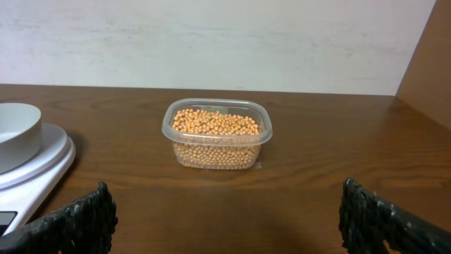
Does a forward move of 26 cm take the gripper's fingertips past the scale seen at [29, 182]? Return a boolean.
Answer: True
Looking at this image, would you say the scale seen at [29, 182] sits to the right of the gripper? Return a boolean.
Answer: False
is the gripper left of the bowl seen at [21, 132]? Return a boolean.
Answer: False
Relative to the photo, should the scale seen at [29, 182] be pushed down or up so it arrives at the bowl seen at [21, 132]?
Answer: Up
